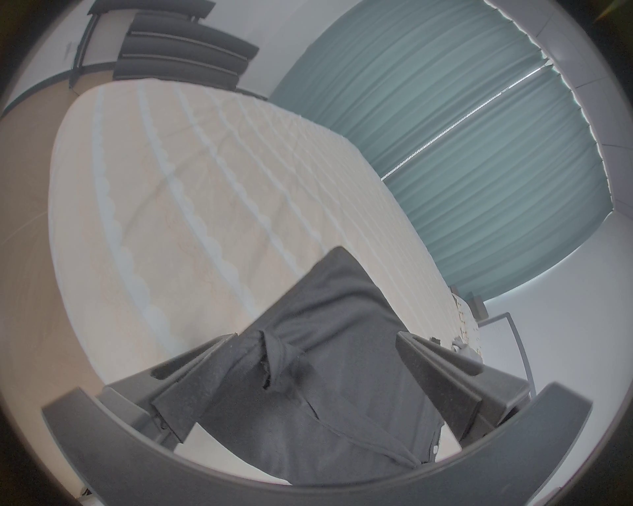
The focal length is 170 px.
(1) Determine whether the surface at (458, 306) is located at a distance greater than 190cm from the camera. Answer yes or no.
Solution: No.
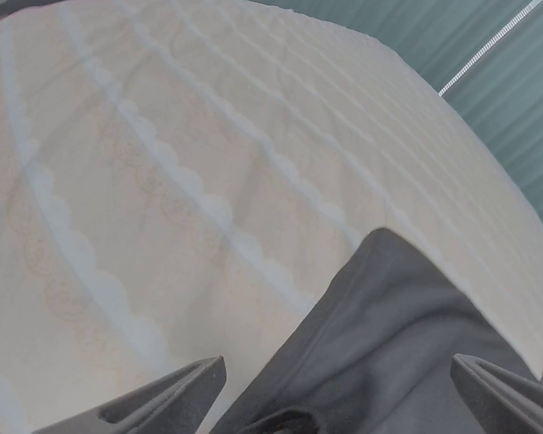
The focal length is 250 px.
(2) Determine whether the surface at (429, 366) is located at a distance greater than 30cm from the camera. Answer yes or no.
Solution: No.
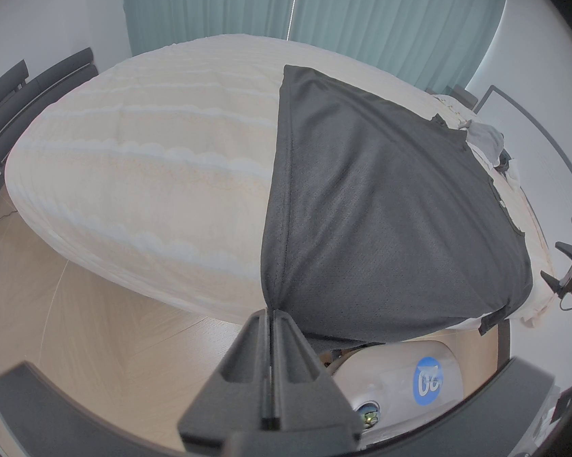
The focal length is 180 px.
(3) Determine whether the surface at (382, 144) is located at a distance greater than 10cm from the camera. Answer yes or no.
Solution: Yes.
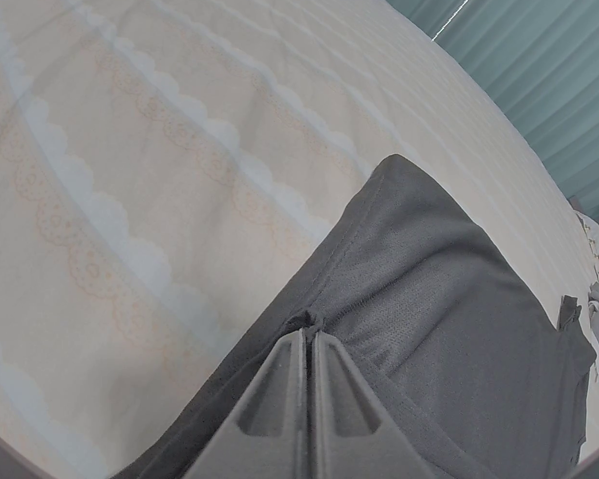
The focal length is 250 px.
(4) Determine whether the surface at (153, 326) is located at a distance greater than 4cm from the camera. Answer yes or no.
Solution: Yes.
